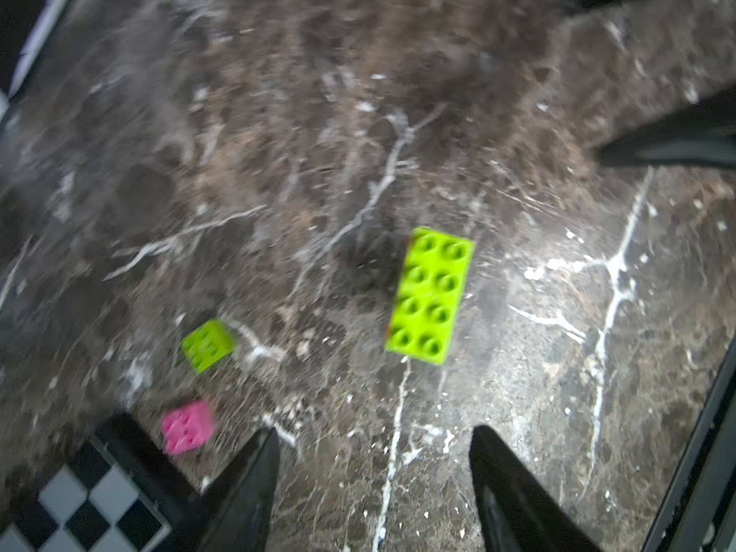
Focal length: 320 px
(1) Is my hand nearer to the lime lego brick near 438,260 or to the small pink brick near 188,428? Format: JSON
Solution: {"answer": "lime lego brick"}
